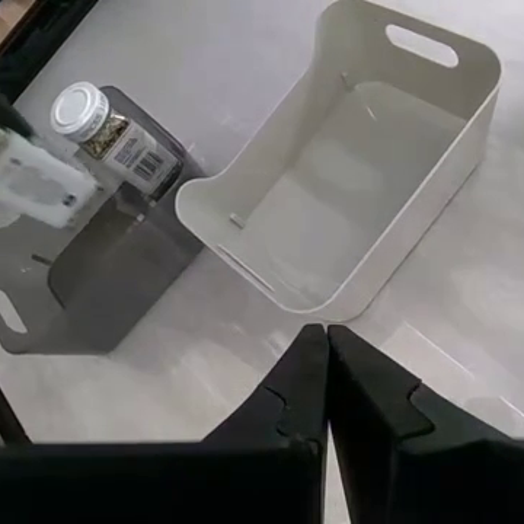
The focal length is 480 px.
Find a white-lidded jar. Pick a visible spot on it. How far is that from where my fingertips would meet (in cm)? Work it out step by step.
Where the fingertips would meet: pixel (331, 345), depth ≈ 10.9 cm
White-lidded jar: pixel (117, 140), depth ≈ 36.9 cm
Ahead = object depth - fingertip depth = 36.9 - 10.9 = 26.0 cm
Right of the fingertips ≈ -14.1 cm
Down from the fingertips ≈ -11.5 cm
Straight-line distance = √(ahead² + right² + down²) = √(26.0² + (-14.1)² + (-11.5)²) = 31.7 cm
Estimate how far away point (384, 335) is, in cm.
32.6
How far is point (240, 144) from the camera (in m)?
0.424
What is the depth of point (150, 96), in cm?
48.8
